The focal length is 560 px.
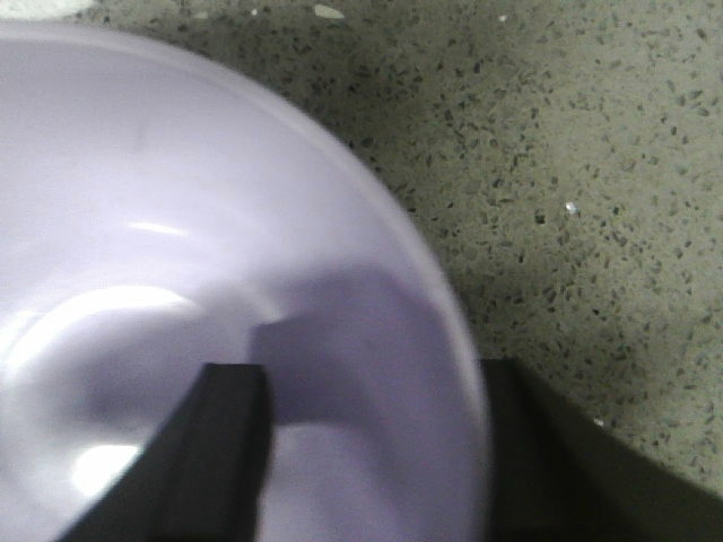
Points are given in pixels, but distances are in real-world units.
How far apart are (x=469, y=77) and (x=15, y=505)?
16.1 centimetres

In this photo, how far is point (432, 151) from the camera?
14.6cm

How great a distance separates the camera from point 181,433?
84mm

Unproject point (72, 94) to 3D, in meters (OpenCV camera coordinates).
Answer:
(-0.048, -0.026, 0.093)

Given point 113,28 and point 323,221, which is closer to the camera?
point 323,221

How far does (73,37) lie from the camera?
83mm

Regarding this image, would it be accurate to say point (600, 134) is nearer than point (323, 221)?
No

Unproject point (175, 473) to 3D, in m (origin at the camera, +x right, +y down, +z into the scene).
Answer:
(-0.025, 0.029, 0.075)

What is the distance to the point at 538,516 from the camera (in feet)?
0.23

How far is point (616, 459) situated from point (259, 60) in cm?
11.5

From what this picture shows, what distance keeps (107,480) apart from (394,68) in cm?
13.1

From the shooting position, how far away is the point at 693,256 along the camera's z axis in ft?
0.50

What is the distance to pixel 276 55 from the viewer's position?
0.14 metres

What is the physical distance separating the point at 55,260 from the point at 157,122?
64 mm

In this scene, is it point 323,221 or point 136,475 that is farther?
point 323,221

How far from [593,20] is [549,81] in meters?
0.02

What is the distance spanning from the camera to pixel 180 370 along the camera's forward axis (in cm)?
15.2

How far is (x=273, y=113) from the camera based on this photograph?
0.311 ft

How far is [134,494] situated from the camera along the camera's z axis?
7.2 cm

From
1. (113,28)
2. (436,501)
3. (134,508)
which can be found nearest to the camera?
(134,508)

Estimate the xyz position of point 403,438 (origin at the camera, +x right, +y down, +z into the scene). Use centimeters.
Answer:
(0.7, 3.5, 10.7)

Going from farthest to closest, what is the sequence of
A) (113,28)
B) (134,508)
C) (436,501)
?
(113,28), (436,501), (134,508)
